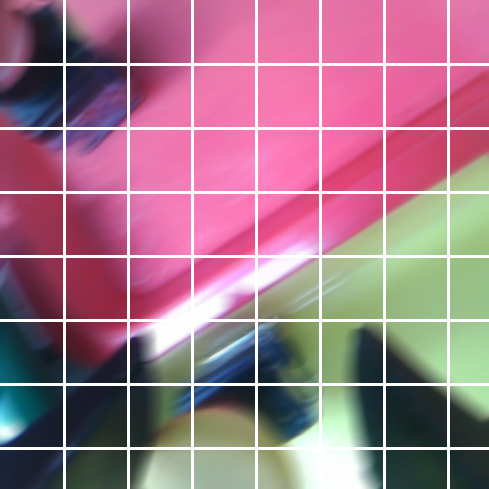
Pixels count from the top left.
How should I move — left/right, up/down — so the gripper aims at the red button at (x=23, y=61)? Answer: Move the gripper 7 cm to the left and 7 cm up.
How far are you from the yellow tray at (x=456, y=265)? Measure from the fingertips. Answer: Roughly 10 cm.
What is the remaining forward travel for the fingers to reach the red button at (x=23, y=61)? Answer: Close to 5 cm.
